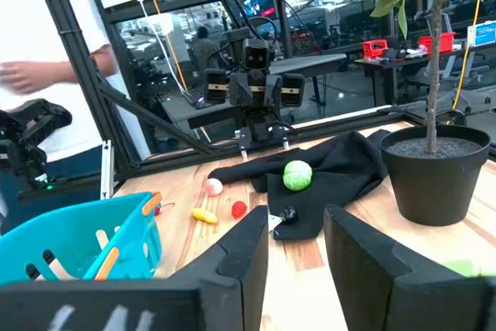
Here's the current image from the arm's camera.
Input: Would the black cloth located at (344, 161) get closer to the centre if the camera's view shifted left?
Output: no
Input: Sliding the camera sideways to get the black cloth located at (344, 161) out of the shot quickest, which way should it move, left or right?
Output: left
